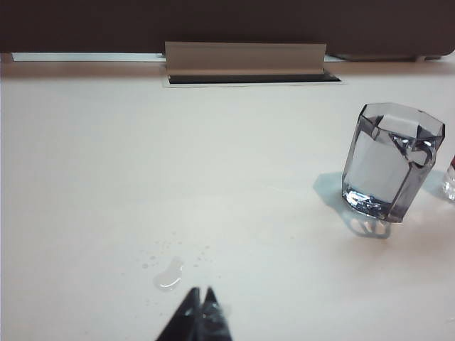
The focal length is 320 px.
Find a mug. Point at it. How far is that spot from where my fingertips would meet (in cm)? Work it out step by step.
Where the fingertips would meet: pixel (201, 300), depth: about 9.5 cm
Mug: pixel (389, 161), depth: about 29.8 cm
Ahead = object depth - fingertip depth = 29.8 - 9.5 = 20.3 cm
Right of the fingertips: about 15.3 cm
Down from the fingertips: about -4.7 cm
Total distance = sqrt(ahead^2 + right^2 + down^2) = sqrt(20.3^2 + 15.3^2 + (-4.7)^2) = 25.9 cm
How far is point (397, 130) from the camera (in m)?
0.351
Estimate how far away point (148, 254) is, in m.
0.288
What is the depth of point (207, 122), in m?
0.513
